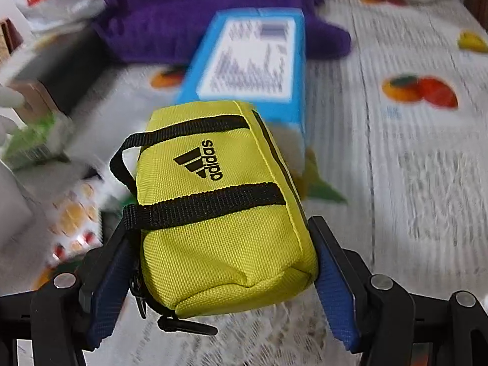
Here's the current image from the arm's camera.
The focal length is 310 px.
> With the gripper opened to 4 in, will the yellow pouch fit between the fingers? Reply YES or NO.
YES
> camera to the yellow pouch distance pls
4.0 in
